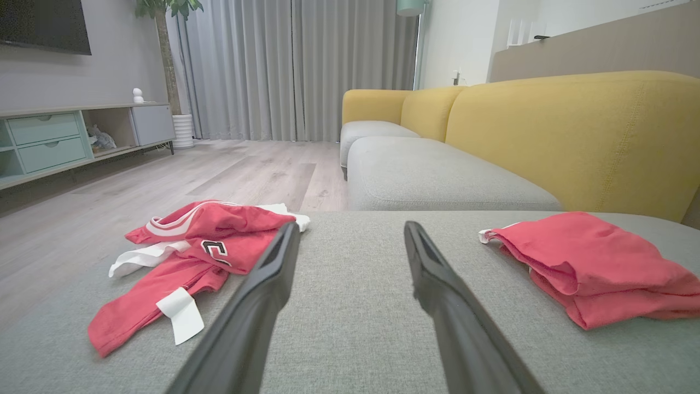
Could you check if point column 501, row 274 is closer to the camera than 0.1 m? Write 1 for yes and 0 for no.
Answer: 0
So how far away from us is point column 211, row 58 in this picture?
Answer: 3.26 m
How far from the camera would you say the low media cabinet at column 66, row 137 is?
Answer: 1.54 m
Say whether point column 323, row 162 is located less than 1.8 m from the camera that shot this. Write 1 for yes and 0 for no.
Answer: 0
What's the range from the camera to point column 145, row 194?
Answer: 1.61 m
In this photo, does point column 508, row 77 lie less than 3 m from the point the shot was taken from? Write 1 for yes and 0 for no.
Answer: 1
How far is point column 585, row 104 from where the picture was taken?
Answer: 0.72 m
